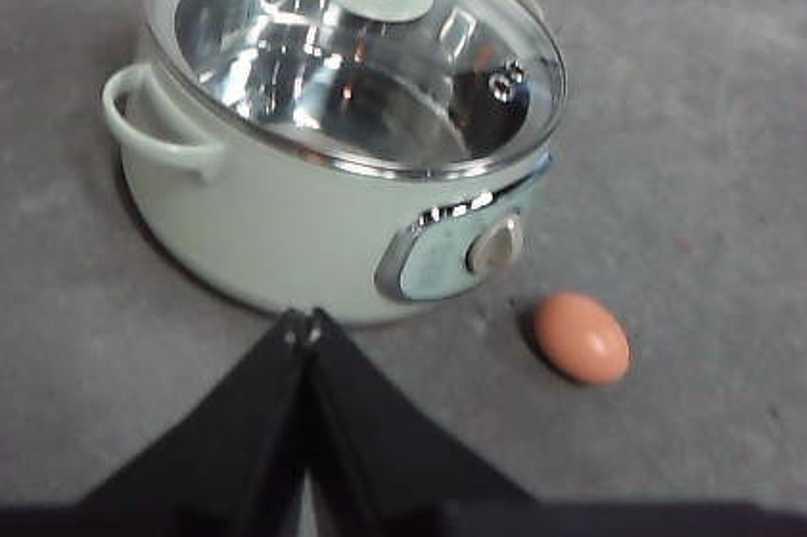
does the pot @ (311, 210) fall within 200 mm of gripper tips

nope

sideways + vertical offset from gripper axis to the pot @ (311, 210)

4 mm right, then 94 mm down

